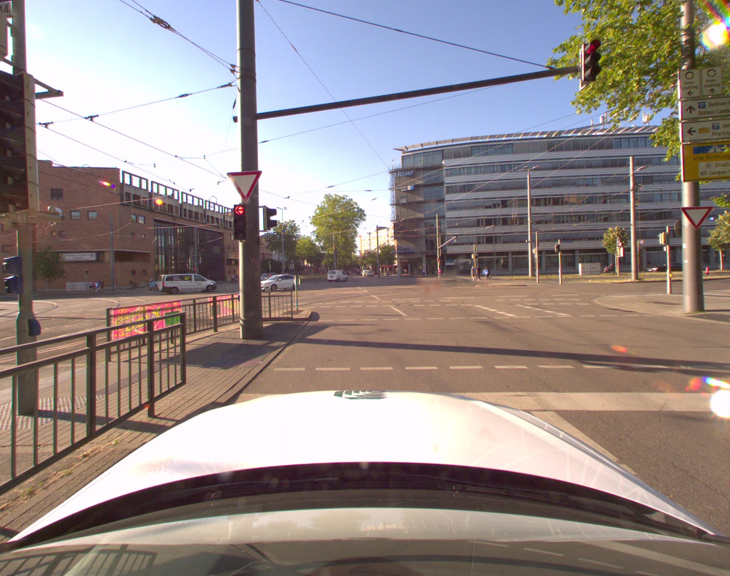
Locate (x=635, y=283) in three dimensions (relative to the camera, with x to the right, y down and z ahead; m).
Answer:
(20.00, -0.40, 24.21)

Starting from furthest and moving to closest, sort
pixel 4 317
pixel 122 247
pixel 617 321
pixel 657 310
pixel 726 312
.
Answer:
pixel 122 247 > pixel 4 317 > pixel 657 310 > pixel 726 312 > pixel 617 321

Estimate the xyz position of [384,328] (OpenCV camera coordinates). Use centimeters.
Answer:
(50, 104, 848)

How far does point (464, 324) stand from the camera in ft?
29.6

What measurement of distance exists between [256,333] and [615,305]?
1386cm

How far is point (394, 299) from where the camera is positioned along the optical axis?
1717 cm

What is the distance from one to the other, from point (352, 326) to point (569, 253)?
63562 millimetres

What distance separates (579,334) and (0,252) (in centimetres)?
7572

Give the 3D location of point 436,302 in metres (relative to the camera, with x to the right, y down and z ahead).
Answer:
(3.29, 0.66, 15.01)

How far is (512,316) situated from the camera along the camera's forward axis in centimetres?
1048

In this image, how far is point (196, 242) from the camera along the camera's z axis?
6768 cm

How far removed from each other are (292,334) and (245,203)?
10.9 feet

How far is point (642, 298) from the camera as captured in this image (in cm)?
1463

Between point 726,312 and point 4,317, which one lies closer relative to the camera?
point 726,312

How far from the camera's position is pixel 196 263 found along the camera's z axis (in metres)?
59.9

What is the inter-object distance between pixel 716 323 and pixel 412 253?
5530 centimetres

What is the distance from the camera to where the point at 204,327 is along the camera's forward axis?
27.5 feet

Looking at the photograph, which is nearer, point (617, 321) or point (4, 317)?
point (617, 321)

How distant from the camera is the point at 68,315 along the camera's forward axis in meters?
14.1

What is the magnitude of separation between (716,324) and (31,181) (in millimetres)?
13827

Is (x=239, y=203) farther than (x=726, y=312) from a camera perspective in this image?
No

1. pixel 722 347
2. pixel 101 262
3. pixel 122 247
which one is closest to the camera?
pixel 722 347

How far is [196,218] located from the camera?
245 feet
